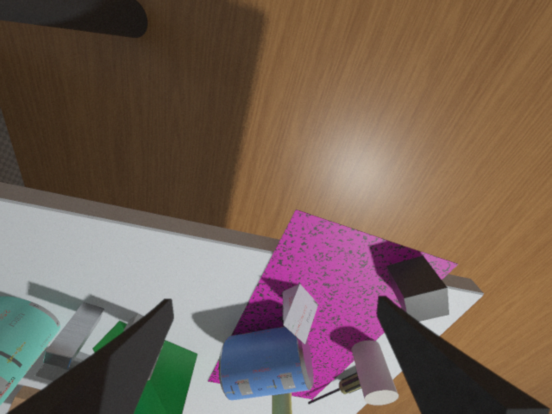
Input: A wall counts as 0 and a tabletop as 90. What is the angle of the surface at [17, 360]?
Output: 0°.
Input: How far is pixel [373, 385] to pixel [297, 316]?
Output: 151 mm.
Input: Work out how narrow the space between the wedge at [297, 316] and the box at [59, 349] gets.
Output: 240 mm.
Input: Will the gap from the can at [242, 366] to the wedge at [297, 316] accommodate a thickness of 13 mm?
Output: No.
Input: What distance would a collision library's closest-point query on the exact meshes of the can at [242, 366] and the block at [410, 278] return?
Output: 126 mm.
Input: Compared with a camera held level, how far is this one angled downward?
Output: 58°.
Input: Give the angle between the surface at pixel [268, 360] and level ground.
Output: 62°.
